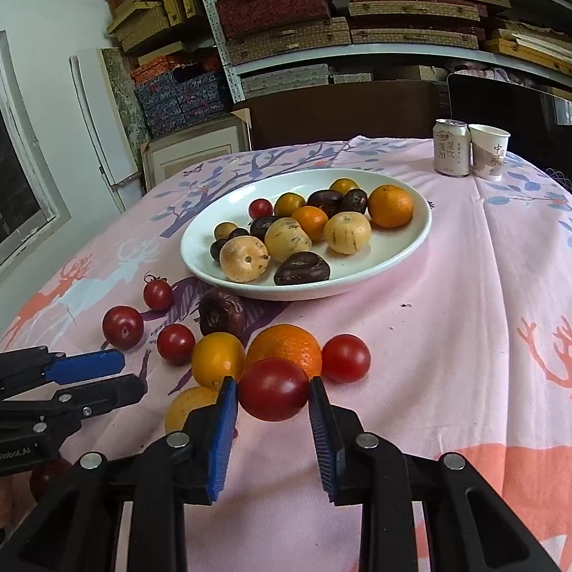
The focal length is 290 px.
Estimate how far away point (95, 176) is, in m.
1.17
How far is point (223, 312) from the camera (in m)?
0.20
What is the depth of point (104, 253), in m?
0.41
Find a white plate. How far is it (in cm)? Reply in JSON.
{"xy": [305, 183], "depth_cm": 37.2}
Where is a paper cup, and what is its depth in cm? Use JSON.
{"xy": [487, 140], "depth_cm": 29.9}
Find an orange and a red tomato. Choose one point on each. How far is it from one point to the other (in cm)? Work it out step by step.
Orange: at (289, 342), depth: about 16.1 cm
Red tomato: at (344, 355), depth: about 16.5 cm
Difference across the image: about 3.3 cm
Depth difference = 16.5 - 16.1 = 0.4 cm
Straight-line distance = sqrt(difference across the image^2 + depth difference^2) = sqrt(3.3^2 + 0.4^2) = 3.3 cm
